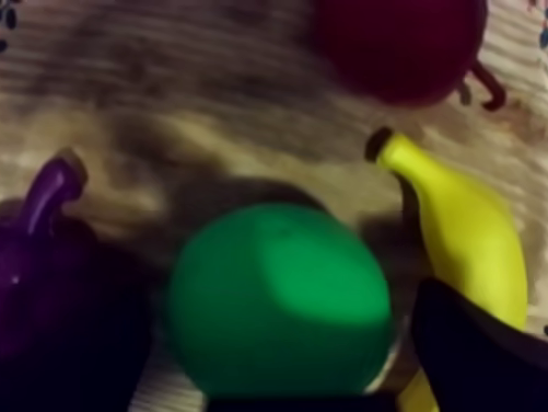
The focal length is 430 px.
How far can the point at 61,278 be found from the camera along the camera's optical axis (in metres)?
0.118

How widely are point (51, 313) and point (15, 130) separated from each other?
7.4cm

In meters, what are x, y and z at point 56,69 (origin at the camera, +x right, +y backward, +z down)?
(-0.079, -0.133, -0.049)

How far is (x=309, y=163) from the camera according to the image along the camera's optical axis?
0.148m

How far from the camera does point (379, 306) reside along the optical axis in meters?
0.108

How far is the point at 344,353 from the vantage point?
0.102 metres

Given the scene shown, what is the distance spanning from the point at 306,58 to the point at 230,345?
95mm

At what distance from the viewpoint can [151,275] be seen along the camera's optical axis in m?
0.156

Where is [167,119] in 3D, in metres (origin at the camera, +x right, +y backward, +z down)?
(-0.037, -0.142, -0.030)

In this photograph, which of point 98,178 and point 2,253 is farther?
point 98,178

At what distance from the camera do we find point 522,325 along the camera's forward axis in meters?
0.132

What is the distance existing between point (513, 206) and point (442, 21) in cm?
8.8

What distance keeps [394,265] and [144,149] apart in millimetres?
103

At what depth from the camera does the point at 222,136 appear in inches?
5.72

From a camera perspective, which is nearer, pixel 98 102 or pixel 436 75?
pixel 436 75

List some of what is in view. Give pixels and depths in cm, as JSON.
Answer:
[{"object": "grapes", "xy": [25, 297], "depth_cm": 11.1}, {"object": "pear", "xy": [277, 302], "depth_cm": 10.3}, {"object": "banana", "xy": [462, 230], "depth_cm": 12.9}]

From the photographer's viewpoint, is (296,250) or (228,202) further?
(228,202)

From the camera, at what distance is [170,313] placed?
11.6 centimetres
